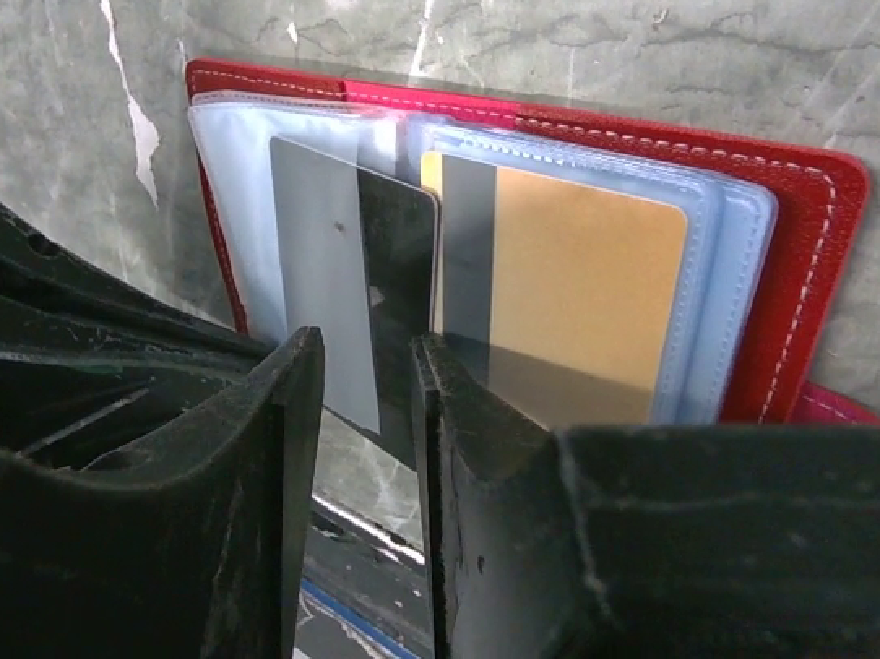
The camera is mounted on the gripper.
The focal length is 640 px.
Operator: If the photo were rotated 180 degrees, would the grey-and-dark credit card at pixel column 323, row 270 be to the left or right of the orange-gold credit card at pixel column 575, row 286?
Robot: right
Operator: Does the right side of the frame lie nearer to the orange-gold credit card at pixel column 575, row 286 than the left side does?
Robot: yes
